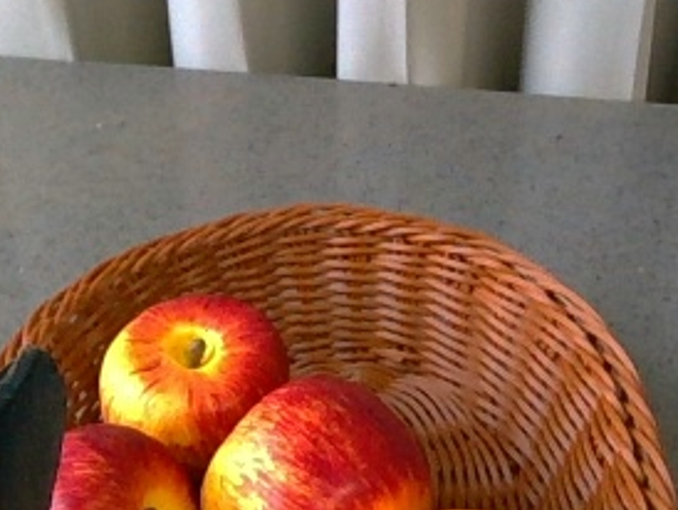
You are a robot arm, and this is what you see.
Q1. Tell me the distance from the viewpoint to the surface at (223, 226). In millimeters, please. No need to be exact. Write numbers in words.
A1. Four hundred thirty-five millimetres.

Q2. From the camera, how far is the surface at (167, 404)? In millimeters, please. No need to be exact. Write numbers in words.
A2. Three hundred forty-four millimetres.

Q3. Given the surface at (68, 328) and the surface at (605, 18), return the one farther from the camera.
A3. The surface at (605, 18).

Q4. From where the camera is, is the surface at (565, 384) the more distant one compared to the surface at (441, 73)? Write 1 for yes and 0 for no.
A4. 0

